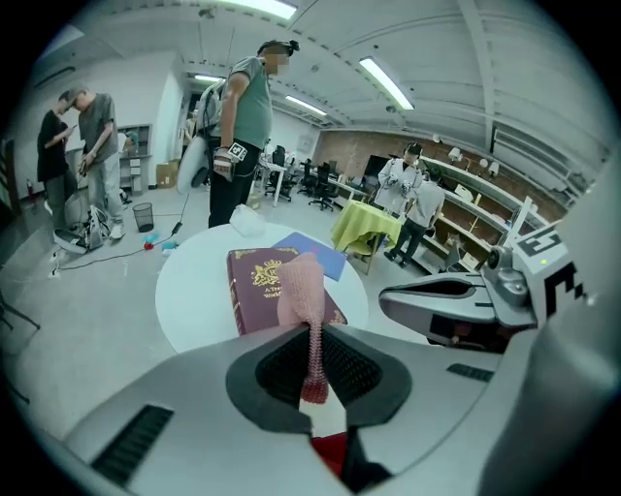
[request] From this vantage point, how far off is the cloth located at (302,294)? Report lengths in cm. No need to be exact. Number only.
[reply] 11
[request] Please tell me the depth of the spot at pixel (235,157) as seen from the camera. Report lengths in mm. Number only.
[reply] 616
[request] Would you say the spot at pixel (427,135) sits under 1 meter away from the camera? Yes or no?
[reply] No.
